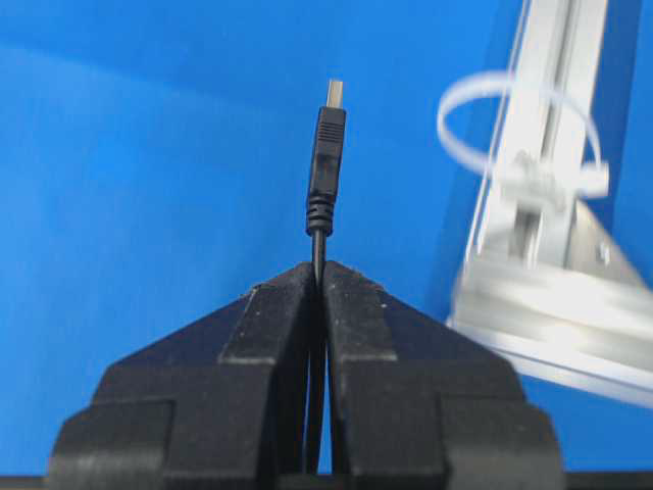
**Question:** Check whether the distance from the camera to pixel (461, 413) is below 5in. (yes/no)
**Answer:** yes

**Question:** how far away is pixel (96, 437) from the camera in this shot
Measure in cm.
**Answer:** Maybe 6.7cm.

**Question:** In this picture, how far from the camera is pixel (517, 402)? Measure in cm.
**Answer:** Depth: 7.4cm.

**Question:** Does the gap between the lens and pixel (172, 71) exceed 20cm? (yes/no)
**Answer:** yes

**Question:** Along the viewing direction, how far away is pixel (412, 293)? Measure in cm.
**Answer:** Close to 24.0cm.

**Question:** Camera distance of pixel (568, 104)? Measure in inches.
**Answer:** Its depth is about 9.4in.

